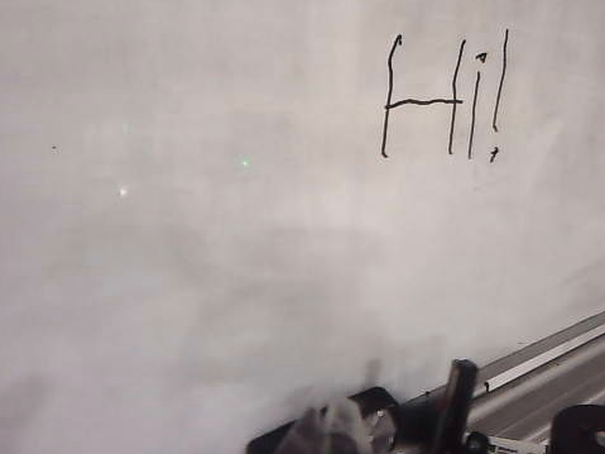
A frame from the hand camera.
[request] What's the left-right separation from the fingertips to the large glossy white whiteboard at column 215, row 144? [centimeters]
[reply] left: 9 cm
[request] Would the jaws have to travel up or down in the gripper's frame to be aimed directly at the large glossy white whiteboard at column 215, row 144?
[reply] down
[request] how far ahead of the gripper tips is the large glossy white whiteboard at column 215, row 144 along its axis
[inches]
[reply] 10 in
